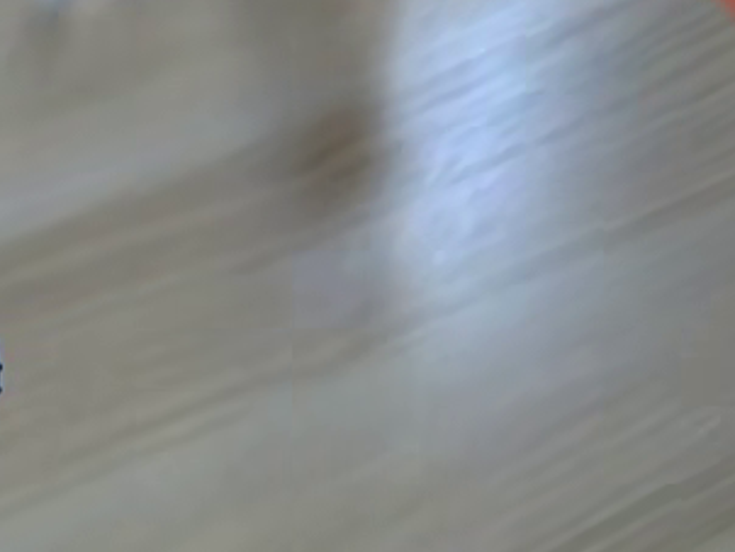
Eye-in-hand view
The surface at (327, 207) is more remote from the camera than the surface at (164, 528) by 4cm.
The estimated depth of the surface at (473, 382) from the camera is 26cm.
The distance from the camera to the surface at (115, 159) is 29cm.
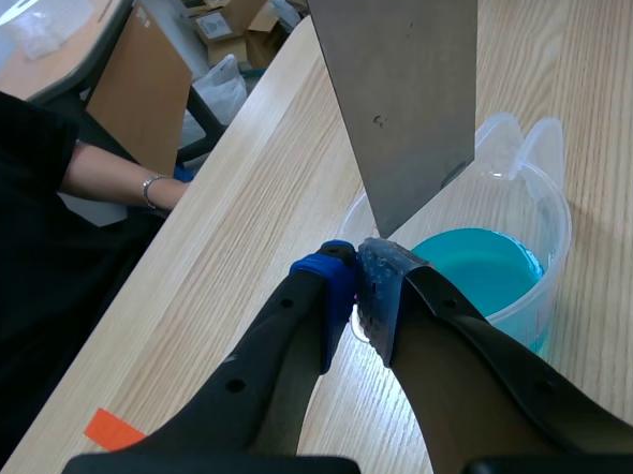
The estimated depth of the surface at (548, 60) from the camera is 32cm.
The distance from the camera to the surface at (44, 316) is 48cm.
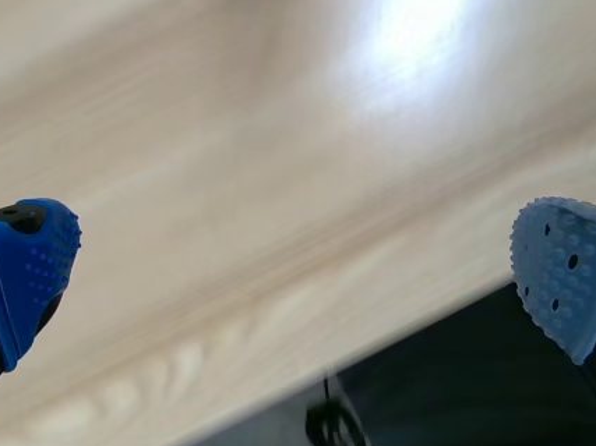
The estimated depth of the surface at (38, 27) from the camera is 28cm.
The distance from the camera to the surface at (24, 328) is 9cm.
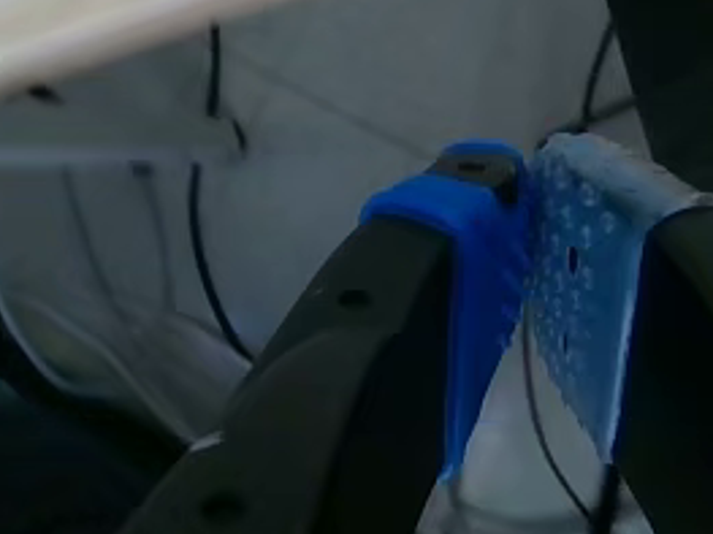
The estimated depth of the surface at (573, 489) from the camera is 88cm.
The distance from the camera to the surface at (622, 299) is 11cm.
